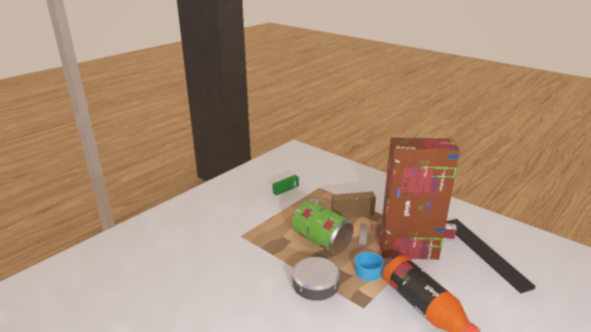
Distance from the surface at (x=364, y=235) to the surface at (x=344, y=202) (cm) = 8.8
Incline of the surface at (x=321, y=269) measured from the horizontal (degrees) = 0
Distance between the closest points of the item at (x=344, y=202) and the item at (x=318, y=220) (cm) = 4.0
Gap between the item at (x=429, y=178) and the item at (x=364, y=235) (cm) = 2.7
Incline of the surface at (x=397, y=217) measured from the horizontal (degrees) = 90
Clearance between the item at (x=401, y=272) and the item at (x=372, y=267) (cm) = 1.9
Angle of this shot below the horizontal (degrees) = 28
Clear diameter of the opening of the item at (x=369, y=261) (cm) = 4.7
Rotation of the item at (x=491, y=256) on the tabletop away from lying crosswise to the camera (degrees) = 70
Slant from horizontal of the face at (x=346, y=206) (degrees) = 90
